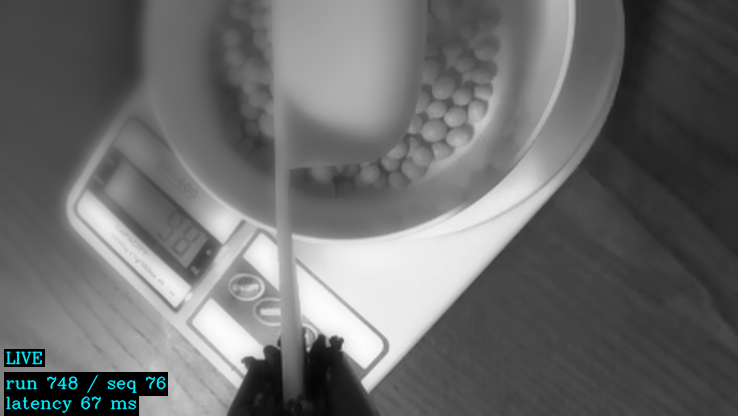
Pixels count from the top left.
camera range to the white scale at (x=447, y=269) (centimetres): 22
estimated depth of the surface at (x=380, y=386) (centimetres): 25
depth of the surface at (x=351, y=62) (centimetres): 11
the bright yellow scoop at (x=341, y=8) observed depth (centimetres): 11
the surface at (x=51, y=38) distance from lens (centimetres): 26
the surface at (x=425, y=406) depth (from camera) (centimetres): 24
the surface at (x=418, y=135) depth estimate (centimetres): 20
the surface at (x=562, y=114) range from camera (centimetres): 20
